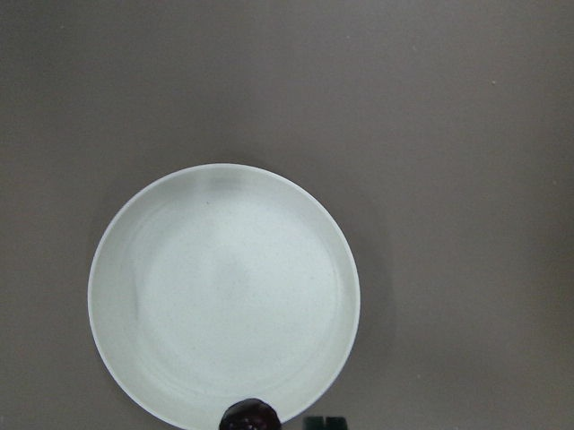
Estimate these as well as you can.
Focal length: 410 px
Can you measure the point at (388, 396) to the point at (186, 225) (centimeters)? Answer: 21.3 cm
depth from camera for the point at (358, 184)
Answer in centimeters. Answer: 33.2 cm
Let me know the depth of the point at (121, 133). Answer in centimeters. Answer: 33.4 cm
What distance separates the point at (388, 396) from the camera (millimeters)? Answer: 334 mm
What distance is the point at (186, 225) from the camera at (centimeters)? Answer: 32.9 cm
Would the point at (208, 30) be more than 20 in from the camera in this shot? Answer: No
